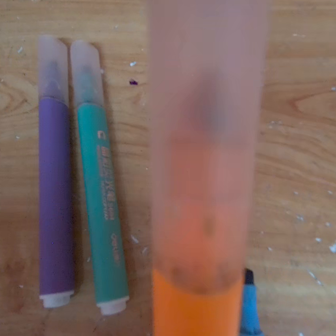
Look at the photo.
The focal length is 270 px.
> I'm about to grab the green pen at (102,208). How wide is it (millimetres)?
15 mm or so.
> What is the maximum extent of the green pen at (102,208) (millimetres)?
It measures roughly 141 mm.
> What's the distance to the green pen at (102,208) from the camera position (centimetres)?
13.1 cm from the camera.
